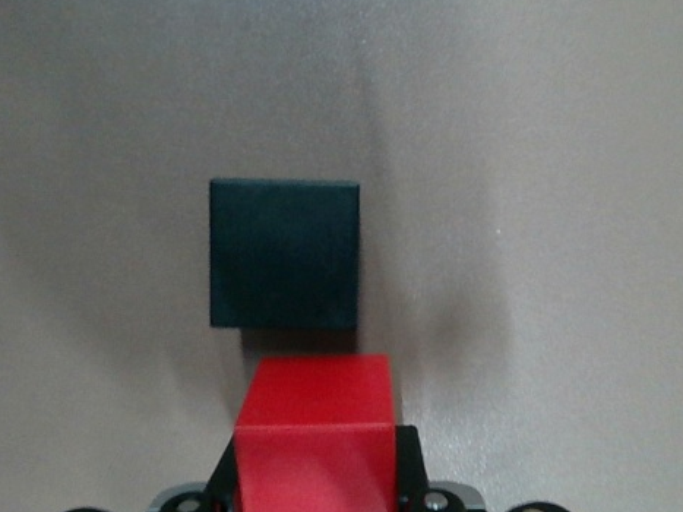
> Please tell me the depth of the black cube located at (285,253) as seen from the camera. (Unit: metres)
about 0.138 metres
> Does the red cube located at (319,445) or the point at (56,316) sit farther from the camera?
the point at (56,316)
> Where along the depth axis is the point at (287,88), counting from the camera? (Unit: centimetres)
about 15.9 centimetres
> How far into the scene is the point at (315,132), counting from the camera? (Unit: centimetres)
about 16.0 centimetres
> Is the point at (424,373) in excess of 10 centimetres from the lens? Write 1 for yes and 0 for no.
1
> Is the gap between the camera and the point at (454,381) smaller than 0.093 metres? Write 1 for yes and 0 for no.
0
